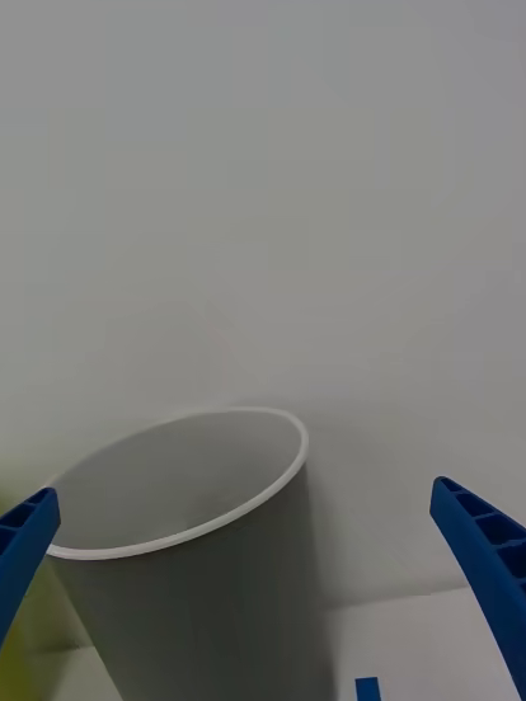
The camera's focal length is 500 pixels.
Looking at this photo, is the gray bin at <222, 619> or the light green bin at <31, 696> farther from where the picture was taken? light green bin
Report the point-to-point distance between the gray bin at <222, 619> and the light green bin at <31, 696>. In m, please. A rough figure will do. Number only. 0.28
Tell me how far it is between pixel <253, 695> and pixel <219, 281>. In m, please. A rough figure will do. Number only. 0.30
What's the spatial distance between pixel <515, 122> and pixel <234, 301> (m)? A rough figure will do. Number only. 0.26
